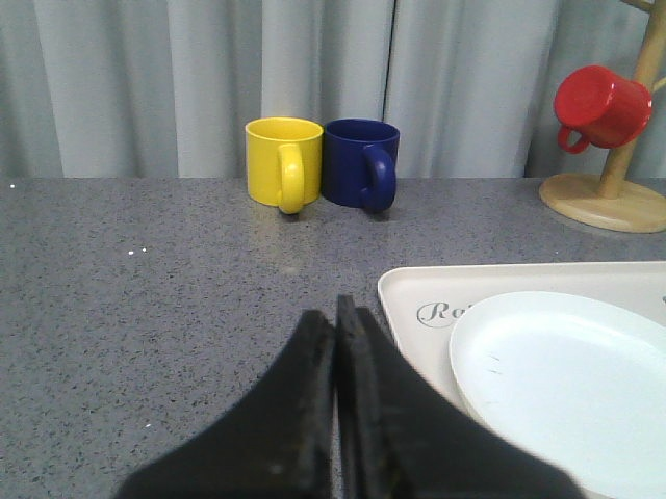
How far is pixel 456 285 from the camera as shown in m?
0.454

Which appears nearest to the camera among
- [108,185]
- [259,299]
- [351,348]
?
[351,348]

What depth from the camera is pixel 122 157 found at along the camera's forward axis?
0.637 metres

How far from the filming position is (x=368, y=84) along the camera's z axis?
0.616 metres

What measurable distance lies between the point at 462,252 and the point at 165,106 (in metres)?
0.394

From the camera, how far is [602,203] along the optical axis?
1.977 feet

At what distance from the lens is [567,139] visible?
579mm

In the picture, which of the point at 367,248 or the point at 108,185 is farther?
the point at 108,185

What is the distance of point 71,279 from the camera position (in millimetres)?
437

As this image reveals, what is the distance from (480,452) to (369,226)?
48.9cm

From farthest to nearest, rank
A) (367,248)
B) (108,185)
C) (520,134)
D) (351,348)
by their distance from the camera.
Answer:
(520,134) → (108,185) → (367,248) → (351,348)

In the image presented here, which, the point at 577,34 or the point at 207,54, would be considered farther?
the point at 577,34

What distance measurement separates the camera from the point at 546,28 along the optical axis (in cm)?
59.8

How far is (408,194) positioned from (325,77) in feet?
0.586

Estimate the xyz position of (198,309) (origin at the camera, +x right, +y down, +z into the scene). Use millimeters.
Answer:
(-108, 66, 407)

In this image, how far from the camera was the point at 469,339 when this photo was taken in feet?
1.225

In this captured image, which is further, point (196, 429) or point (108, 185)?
point (108, 185)

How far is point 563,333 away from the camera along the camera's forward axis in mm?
395

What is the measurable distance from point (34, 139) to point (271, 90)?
307 millimetres

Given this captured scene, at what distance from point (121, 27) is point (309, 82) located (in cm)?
22.1

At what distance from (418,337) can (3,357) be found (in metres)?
0.293

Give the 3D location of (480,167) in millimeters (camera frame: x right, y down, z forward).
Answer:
(197, -79, 688)

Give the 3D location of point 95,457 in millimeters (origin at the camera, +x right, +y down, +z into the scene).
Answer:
(-133, 129, 286)
